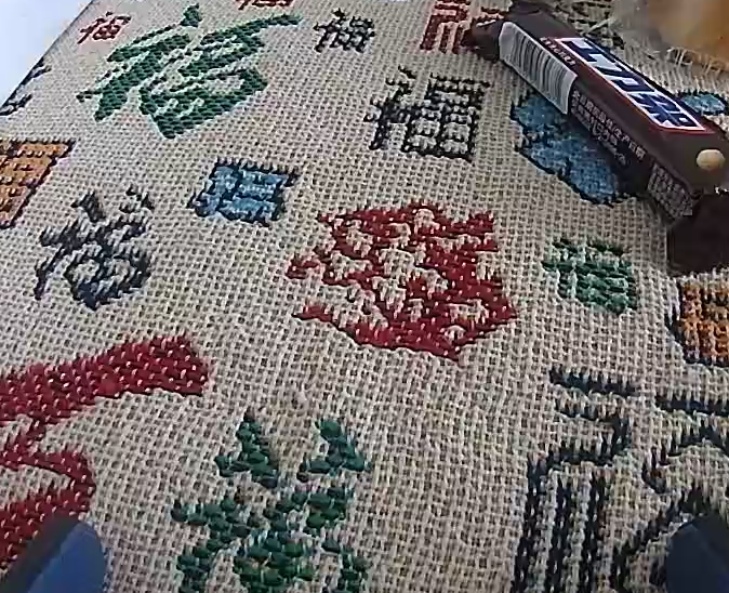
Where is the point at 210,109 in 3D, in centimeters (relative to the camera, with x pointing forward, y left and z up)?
(18.1, 4.4, 5.3)

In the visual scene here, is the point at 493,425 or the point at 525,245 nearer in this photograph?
the point at 493,425

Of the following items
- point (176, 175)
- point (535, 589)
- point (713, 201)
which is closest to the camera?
point (535, 589)

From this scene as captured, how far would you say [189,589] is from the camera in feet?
0.34

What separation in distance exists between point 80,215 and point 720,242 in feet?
0.51

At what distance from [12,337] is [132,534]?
0.186 ft

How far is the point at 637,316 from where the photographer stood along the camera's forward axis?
0.14 meters

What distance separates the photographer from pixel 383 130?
0.567ft

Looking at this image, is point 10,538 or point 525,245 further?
point 525,245

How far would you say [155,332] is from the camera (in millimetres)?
136

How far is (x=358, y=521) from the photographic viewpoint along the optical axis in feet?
0.37

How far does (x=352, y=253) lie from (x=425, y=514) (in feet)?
0.20

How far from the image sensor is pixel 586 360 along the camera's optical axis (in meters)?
0.13

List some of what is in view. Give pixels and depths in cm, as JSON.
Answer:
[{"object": "chocolate bar", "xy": [632, 128], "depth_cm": 14.8}]

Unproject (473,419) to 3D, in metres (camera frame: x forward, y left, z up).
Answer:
(0.122, -0.020, -0.023)

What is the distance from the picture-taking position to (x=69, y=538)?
0.09 meters

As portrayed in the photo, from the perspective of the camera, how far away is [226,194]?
0.16m

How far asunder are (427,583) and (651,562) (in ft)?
0.13
